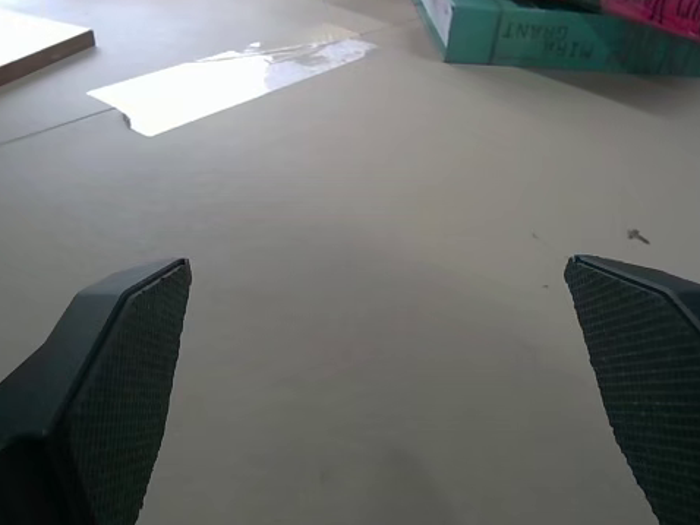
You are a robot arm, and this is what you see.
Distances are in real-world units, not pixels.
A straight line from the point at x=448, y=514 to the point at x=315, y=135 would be 17.8 centimeters long.
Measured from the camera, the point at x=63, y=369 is 6.3 centimeters away.
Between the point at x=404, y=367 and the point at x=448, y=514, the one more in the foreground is the point at x=448, y=514.
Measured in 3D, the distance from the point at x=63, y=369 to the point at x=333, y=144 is 20.2 centimeters.
